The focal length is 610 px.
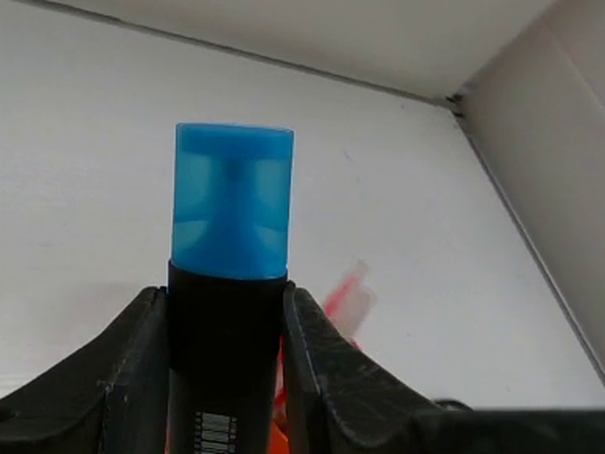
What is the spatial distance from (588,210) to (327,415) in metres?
0.815

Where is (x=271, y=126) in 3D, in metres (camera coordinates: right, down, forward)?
(-0.032, -0.101, 0.613)

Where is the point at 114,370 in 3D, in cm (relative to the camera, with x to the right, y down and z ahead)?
(-2.8, 2.1, 8.9)

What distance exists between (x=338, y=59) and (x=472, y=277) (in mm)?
299

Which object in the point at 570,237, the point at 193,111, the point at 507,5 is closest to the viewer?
the point at 193,111

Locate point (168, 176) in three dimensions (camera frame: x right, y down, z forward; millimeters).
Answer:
(-109, -41, 489)

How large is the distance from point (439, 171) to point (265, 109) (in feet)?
0.839

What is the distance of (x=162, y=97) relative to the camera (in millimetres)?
541

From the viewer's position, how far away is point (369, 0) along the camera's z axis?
2.206ft

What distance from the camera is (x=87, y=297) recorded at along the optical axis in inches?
15.17

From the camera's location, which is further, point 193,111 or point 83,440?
point 193,111

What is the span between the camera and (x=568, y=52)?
0.826 metres

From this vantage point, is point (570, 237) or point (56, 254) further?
point (570, 237)

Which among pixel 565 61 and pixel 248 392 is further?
pixel 565 61

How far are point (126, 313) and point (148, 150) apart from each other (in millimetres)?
394

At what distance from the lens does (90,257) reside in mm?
404

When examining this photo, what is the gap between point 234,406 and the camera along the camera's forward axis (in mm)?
140

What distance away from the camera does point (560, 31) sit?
833mm

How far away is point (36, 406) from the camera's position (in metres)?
0.073

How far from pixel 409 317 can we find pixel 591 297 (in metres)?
0.347

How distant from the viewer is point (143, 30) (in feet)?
1.927

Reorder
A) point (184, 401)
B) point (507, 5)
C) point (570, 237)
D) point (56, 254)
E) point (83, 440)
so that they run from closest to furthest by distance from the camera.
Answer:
1. point (83, 440)
2. point (184, 401)
3. point (56, 254)
4. point (507, 5)
5. point (570, 237)

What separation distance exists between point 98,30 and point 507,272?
51.7 centimetres
